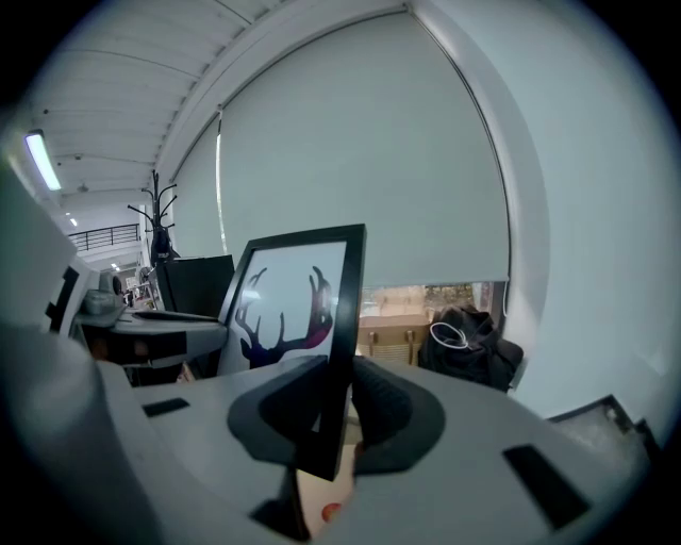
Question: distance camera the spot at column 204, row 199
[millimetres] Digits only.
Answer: 1143

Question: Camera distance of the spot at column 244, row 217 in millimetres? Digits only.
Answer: 937

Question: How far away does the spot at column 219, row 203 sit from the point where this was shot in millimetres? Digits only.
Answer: 1037

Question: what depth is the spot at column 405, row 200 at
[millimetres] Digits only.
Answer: 575

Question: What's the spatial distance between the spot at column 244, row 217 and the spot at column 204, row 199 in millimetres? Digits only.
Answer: 729

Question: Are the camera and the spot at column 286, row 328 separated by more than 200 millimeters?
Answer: no

